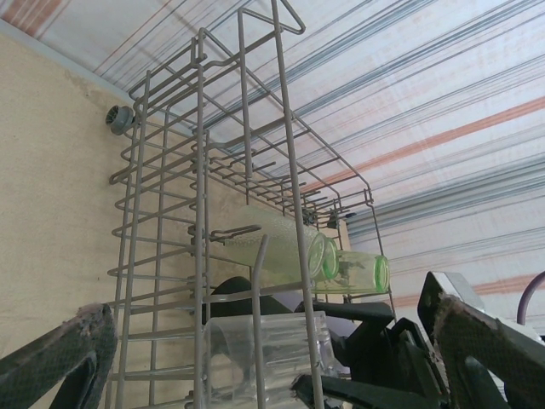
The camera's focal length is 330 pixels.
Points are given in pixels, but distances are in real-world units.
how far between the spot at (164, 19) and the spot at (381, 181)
approx. 632mm
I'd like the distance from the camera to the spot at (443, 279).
approx. 231mm
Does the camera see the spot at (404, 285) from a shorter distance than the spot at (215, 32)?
no
